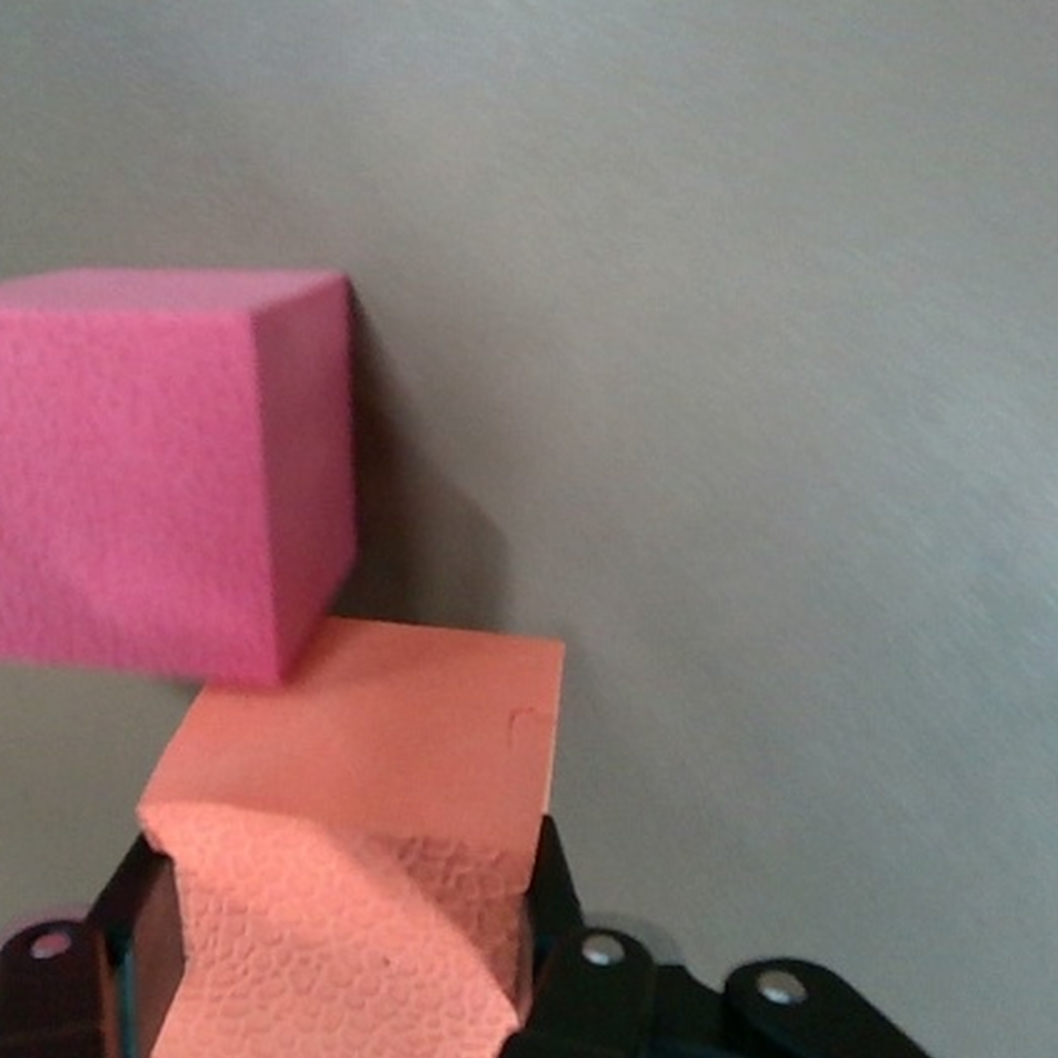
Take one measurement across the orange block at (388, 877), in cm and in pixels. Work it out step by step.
Real size ≈ 5.3 cm
Opposite edges: (166, 857), (527, 890)
Size in the image = √((527 − 166)² + (890 − 857)²) = 363 px
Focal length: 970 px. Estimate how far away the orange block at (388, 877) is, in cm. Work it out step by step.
Depth = focal length × real size ÷ size in the image = 970 × 5.3 ÷ 363 = 14.2 cm
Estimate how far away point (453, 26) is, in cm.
17.3
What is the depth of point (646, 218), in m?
0.179
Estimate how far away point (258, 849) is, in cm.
14.0
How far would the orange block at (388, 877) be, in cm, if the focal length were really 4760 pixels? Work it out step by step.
Depth = focal length × real size ÷ size in the image = 4760 × 5.3 ÷ 363 = 69.5 cm
